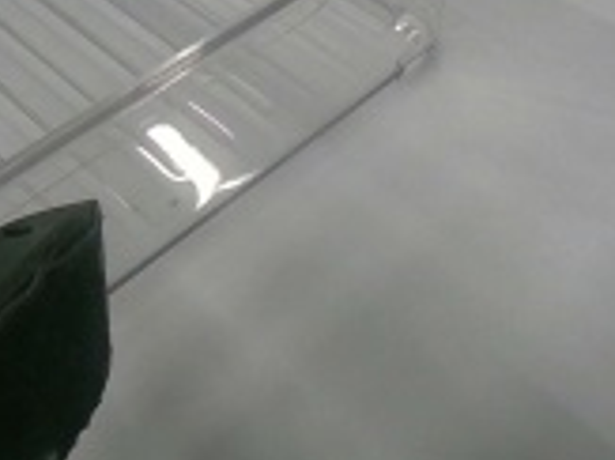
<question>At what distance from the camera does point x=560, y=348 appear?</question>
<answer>I'd estimate 0.125 m.</answer>
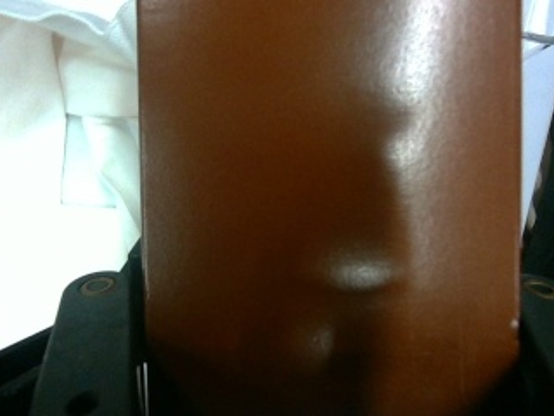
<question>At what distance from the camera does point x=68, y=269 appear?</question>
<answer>I'd estimate 0.231 m.</answer>
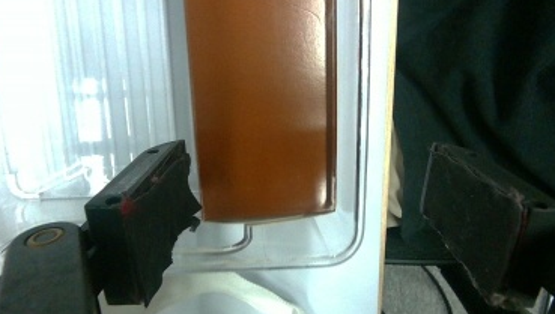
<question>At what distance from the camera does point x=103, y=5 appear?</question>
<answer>I'd estimate 0.149 m.</answer>
